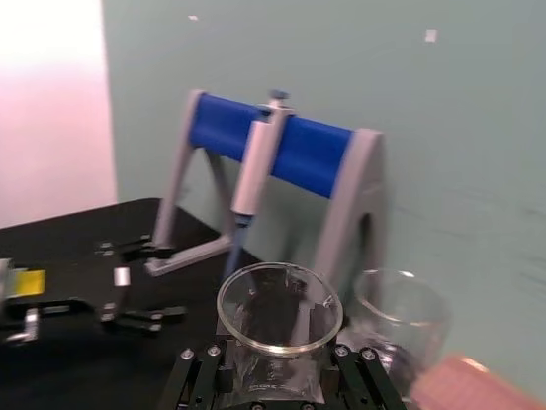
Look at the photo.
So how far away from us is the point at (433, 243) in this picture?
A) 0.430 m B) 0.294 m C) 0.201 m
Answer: A)
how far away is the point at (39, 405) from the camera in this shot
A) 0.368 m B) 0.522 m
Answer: A)
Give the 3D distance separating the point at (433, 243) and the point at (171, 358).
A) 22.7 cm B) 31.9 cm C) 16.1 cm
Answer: B)
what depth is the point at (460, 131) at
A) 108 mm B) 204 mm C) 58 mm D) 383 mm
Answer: D)
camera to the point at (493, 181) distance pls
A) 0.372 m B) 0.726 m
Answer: A)
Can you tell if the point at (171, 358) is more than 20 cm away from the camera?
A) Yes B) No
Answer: A)
